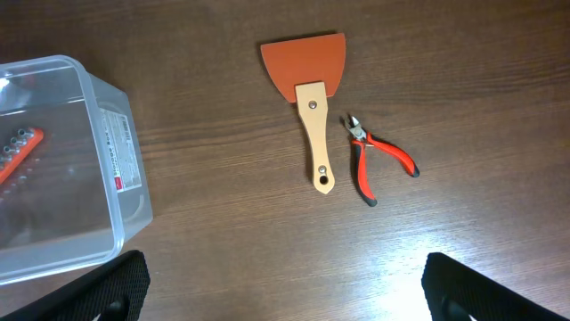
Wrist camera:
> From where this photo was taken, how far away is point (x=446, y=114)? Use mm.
357
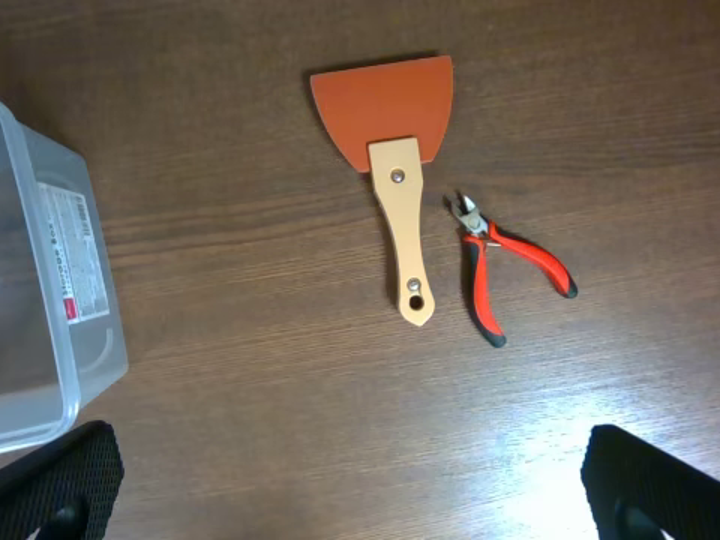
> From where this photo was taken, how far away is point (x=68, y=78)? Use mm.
340
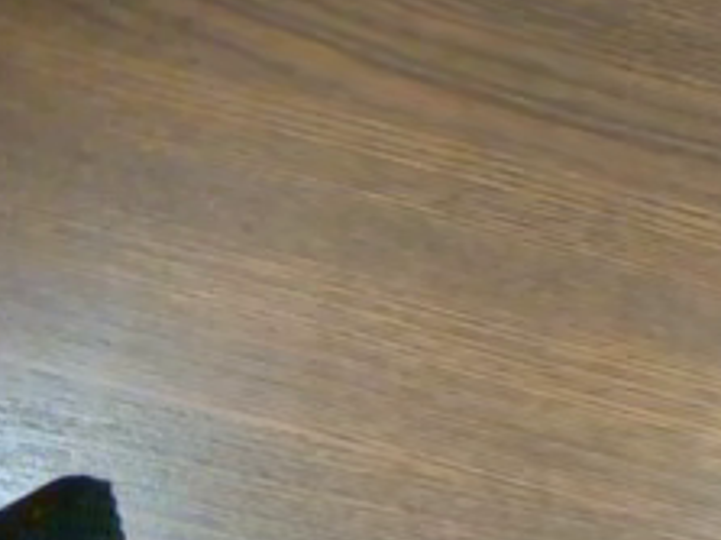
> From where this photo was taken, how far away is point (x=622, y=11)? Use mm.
280
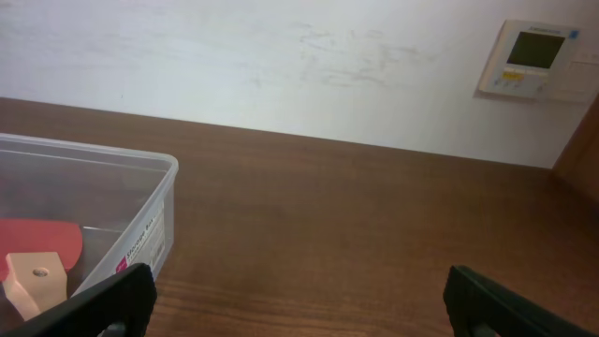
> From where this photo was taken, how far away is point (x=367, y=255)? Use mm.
355
